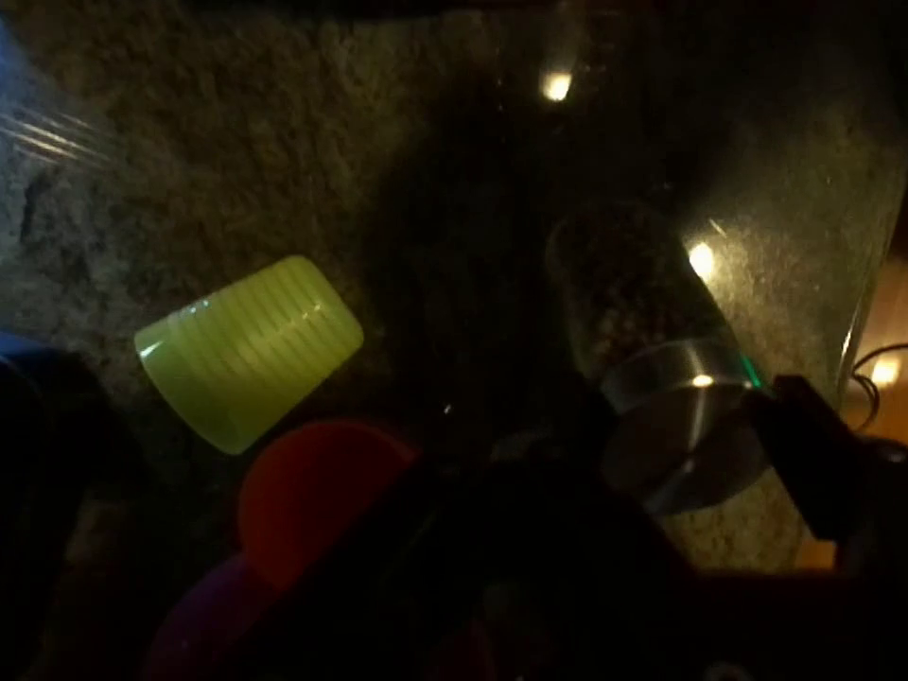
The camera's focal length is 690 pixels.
how long is the thing, the light green cup at pixel (239, 353)
Report lengths in millimeters. Digits only.
96
Teleop here, how wide is the light green cup at pixel (239, 353) so I can set the jaws? Report lengths in millimeters. Digits only.
67
I want to know how far the light green cup at pixel (239, 353) is from the red cup at pixel (332, 464). Report lengths in millimeters. Digits only.
74
